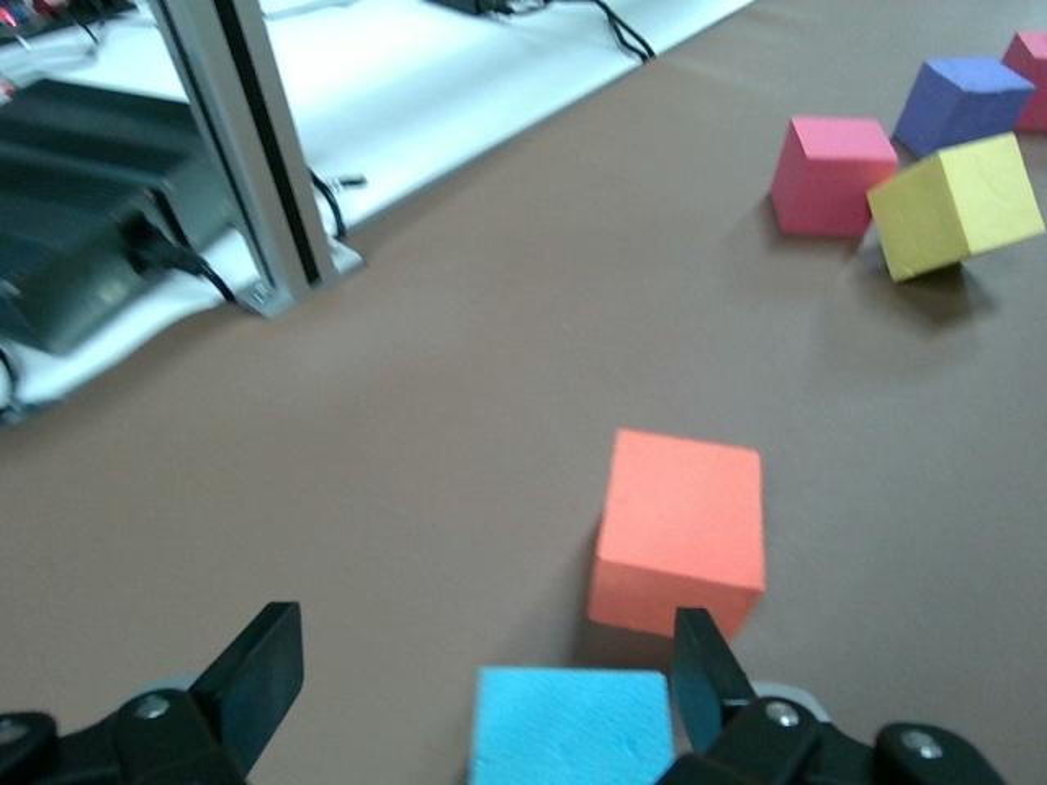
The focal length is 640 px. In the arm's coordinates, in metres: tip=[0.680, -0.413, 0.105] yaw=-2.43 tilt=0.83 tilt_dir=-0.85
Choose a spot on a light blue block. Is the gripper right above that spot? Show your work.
Light blue block: pixel (550, 726)
Going straight down, the gripper lands at: (499, 699)
Offset right in the picture ≈ 0.015 m
Offset up in the picture ≈ -0.008 m
Picture right, in the arm's axes = (cos(yaw), sin(yaw)) = (cos(-2.43), sin(-2.43)) = (-0.757, -0.653)
Picture up, in the arm's axes = (-sin(yaw), cos(yaw)) = (0.653, -0.757)
Move = offset right × picture right + offset up × picture up = 0.015 × (-0.757, -0.653) + (-0.008) × (0.653, -0.757) = (-0.017, -0.004) m
New position = tip + move = (0.680, -0.413) + (-0.017, -0.004) = (0.663, -0.417) m
Length of the move = √((-0.017)² + (-0.004)²) = 0.017 m
Lined up (within 0.02 m)? 0.017 < 0.02, so yes
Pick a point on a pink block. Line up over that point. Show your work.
Pink block: pixel (835, 159)
Going straight down, the gripper lands at: (499, 699)
Offset right in the picture ≈ 0.218 m
Offset up in the picture ≈ 0.337 m
Picture right, in the arm's axes = (cos(yaw), sin(yaw)) = (cos(-2.43), sin(-2.43)) = (-0.757, -0.653)
Picture up, in the arm's axes = (-sin(yaw), cos(yaw)) = (0.653, -0.757)
Move = offset right × picture right + offset up × picture up = 0.218 × (-0.757, -0.653) + 0.337 × (0.653, -0.757) = (0.055, -0.397) m
New position = tip + move = (0.680, -0.413) + (0.055, -0.397) = (0.735, -0.810) m
Length of the move = √(0.055² + (-0.397)²) = 0.401 m
Lined up before moving (within 0.02 m)? 0.401 ≥ 0.02, so no
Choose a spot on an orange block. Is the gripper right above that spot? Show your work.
Orange block: pixel (681, 530)
Going straight down, the gripper lands at: (499, 699)
Offset right in the picture ≈ 0.068 m
Offset up in the picture ≈ 0.060 m
Picture right, in the arm's axes = (cos(yaw), sin(yaw)) = (cos(-2.43), sin(-2.43)) = (-0.757, -0.653)
Picture up, in the arm's axes = (-sin(yaw), cos(yaw)) = (0.653, -0.757)
Move = offset right × picture right + offset up × picture up = 0.068 × (-0.757, -0.653) + 0.060 × (0.653, -0.757) = (-0.012, -0.090) m
New position = tip + move = (0.680, -0.413) + (-0.012, -0.090) = (0.668, -0.503) m
Length of the move = √((-0.012)² + (-0.090)²) = 0.091 m
Lined up (within 0.02 m)? 0.091 ≥ 0.02, so no
